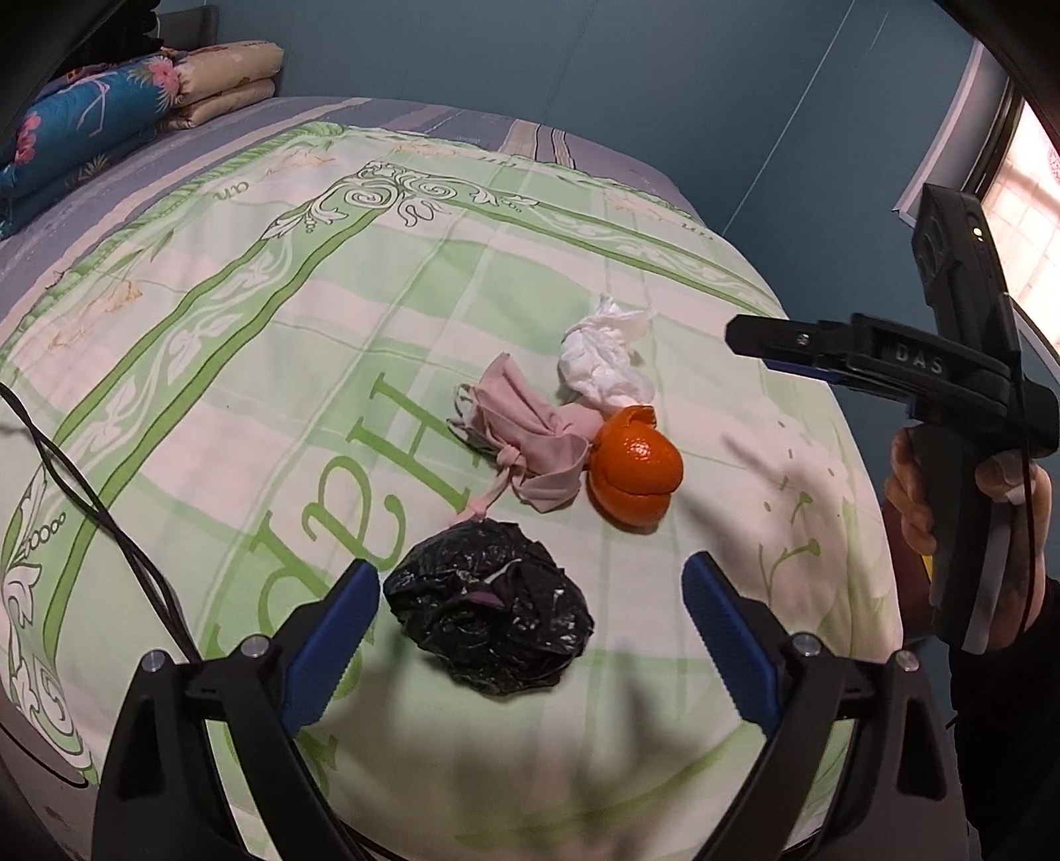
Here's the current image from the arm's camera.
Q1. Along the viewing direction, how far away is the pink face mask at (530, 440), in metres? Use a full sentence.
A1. Seen from the camera, the pink face mask at (530, 440) lies at a depth of 0.203 metres.

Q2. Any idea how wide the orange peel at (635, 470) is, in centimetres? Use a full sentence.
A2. The physical width of the orange peel at (635, 470) comes out to 5.0 centimetres.

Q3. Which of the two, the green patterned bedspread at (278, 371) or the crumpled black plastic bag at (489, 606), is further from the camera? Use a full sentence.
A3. For the green patterned bedspread at (278, 371) versus the crumpled black plastic bag at (489, 606), the deeper object is the green patterned bedspread.

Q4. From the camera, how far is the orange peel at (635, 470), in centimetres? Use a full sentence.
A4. The orange peel at (635, 470) lies at roughly 19.5 centimetres from the camera.

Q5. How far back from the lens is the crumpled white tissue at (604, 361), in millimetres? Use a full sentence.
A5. The camera sees the crumpled white tissue at (604, 361) at a depth of 246 millimetres.

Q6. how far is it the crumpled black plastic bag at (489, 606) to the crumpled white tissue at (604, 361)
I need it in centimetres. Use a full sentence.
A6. As the crow flies, the crumpled black plastic bag at (489, 606) to the crumpled white tissue at (604, 361) is 17.3 centimetres.

